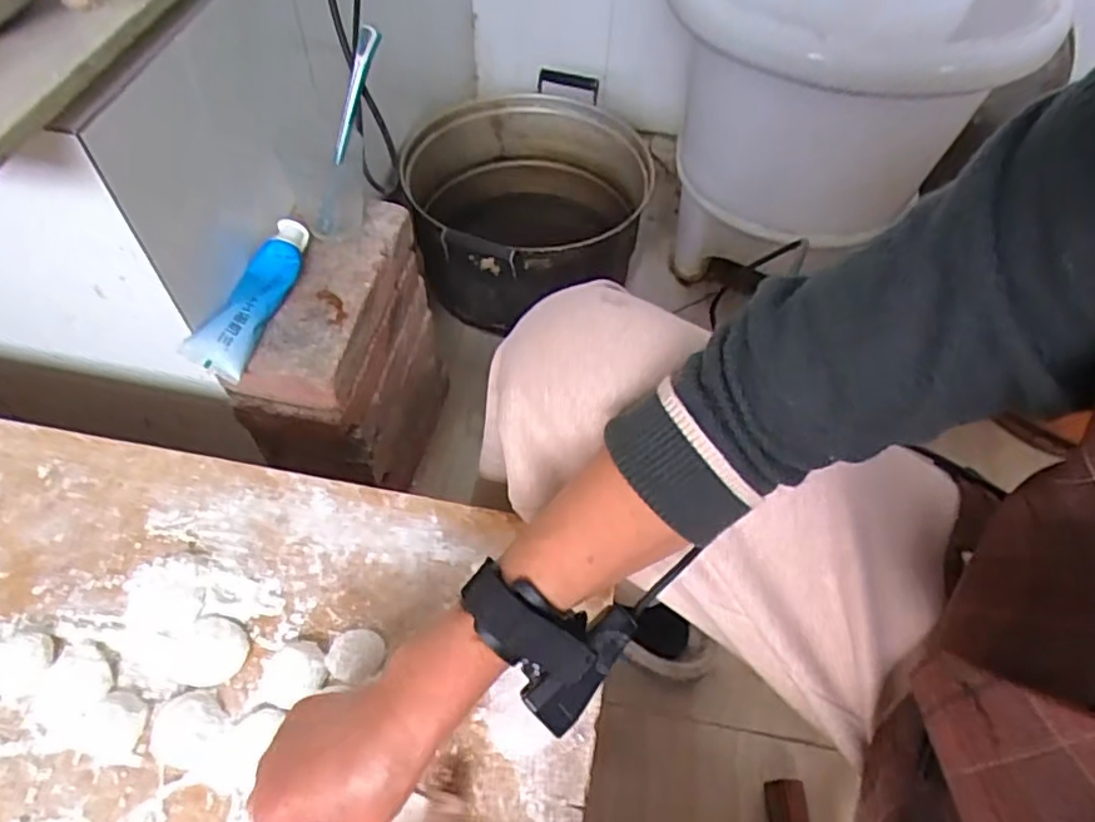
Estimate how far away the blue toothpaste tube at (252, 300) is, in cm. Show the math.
Opposite edges: (294, 220), (206, 369)
Real size ≈ 15.5 cm
Size in the image = √((294 - 206)² + (369 - 220)²) = 173 px
Focal length ≈ 710 px
Depth = focal length × real size / size in the image = 710 × 15.5 / 173 = 63.6 cm
